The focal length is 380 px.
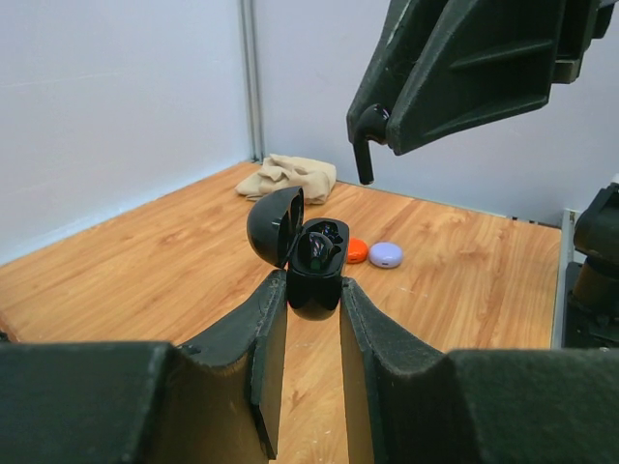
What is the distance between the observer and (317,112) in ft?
2.950

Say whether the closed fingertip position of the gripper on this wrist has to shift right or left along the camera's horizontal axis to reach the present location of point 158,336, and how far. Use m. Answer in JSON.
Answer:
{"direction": "left", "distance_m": 0.179}

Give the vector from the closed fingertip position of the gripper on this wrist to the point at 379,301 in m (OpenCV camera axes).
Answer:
(0.082, 0.065, 0.333)

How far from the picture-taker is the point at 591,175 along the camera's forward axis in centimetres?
66.5

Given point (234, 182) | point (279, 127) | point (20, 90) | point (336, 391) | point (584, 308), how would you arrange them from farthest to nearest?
1. point (279, 127)
2. point (234, 182)
3. point (20, 90)
4. point (584, 308)
5. point (336, 391)

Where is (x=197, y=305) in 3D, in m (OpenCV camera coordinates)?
(-0.149, 0.089, 0.477)

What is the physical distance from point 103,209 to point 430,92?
71.9 centimetres

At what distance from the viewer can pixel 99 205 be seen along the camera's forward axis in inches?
27.33

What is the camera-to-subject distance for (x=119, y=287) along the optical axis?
0.508 meters

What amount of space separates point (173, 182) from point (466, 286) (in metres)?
0.636

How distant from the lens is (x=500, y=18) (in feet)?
0.460

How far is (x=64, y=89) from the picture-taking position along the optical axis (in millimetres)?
595

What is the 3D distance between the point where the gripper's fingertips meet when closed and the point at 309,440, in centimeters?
23.3

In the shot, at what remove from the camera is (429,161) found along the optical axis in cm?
80.8

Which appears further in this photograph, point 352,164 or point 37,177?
point 352,164

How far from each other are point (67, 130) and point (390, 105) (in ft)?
2.136

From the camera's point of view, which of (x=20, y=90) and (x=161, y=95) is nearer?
(x=20, y=90)

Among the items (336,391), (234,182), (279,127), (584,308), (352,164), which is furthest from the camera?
(279,127)

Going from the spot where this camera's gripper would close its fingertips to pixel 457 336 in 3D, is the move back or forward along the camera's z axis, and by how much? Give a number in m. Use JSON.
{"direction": "forward", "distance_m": 0.277}

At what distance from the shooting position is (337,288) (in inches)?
5.35

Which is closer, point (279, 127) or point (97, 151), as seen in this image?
point (97, 151)

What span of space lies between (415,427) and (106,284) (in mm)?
557

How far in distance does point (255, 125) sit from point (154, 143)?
0.998ft

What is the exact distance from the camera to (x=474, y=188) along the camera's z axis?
0.782 metres

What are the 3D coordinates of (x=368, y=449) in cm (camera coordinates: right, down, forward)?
(1.0, 3.9, 6.8)

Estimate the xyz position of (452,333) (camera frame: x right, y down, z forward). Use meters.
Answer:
(0.157, 0.112, 0.432)

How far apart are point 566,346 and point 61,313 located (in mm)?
590
